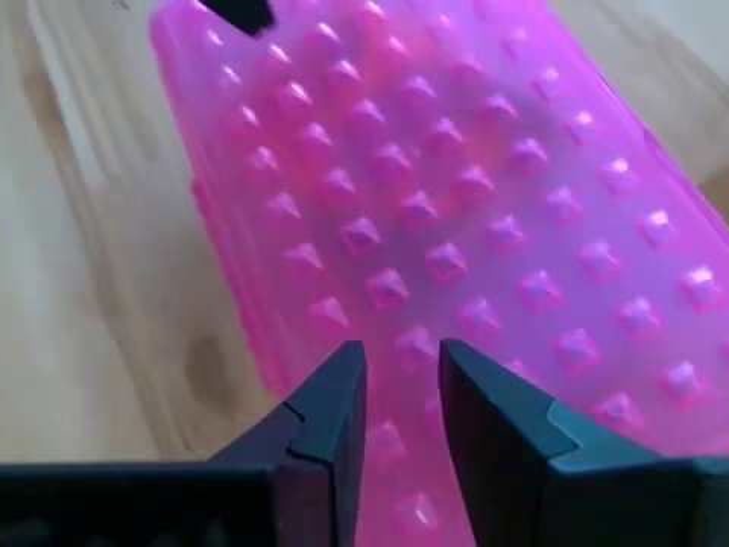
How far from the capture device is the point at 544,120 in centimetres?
14.3

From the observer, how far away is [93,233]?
0.224 metres

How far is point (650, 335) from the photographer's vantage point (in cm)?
12.3

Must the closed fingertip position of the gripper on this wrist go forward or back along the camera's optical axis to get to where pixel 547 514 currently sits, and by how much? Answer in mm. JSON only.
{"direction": "back", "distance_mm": 51}

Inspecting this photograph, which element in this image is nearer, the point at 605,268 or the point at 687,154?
the point at 605,268

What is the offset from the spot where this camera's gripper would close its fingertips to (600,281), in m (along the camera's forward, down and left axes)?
(0.019, -0.017, -0.051)

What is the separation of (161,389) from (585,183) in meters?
0.169

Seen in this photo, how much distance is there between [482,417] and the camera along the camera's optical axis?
0.078 meters

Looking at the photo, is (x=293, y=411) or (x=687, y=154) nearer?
(x=293, y=411)

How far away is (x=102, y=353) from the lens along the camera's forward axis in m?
0.204

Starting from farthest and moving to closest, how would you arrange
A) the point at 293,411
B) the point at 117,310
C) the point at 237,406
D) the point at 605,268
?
1. the point at 117,310
2. the point at 237,406
3. the point at 605,268
4. the point at 293,411

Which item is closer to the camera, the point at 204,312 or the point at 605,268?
the point at 605,268

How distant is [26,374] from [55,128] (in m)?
0.125

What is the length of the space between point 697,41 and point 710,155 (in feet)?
0.183

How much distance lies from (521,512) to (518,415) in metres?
0.013

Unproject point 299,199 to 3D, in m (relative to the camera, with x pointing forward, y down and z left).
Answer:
(0.143, -0.021, 0.019)

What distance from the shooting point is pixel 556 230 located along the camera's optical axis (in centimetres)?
13.3

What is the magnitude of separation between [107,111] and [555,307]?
0.233m

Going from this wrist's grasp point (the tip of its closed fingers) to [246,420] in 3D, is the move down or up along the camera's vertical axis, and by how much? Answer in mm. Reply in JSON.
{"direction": "down", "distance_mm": 36}

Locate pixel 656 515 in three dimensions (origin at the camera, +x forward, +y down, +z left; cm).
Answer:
(4.0, 2.0, -2.4)

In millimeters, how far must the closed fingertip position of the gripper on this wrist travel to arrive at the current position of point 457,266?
35

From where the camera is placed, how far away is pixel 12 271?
0.224 meters

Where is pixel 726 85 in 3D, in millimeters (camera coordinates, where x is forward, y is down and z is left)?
(202, -77, -149)

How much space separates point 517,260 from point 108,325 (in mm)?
170

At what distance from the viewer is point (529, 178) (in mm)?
138

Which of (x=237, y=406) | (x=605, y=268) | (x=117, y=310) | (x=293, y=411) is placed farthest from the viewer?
(x=117, y=310)

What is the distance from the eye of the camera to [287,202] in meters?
0.143
